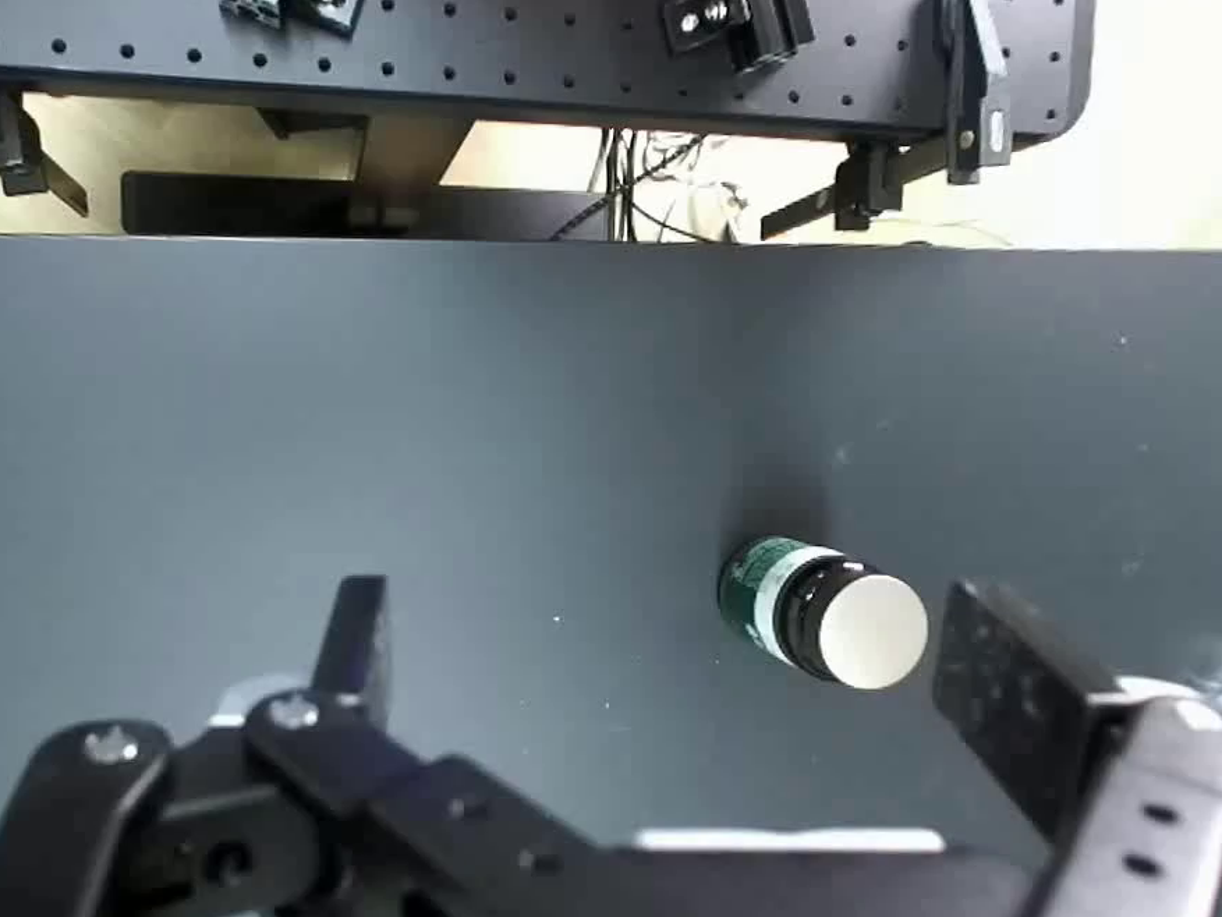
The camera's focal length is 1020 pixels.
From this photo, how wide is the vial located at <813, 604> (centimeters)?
6.1 cm
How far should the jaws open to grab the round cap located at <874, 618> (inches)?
2.2 in
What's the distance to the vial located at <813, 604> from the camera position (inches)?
19.7 in
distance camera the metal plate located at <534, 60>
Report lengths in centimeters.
52.3 cm
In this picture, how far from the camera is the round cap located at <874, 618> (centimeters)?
48.8 cm
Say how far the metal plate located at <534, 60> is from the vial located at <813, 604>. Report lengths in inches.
12.1 in
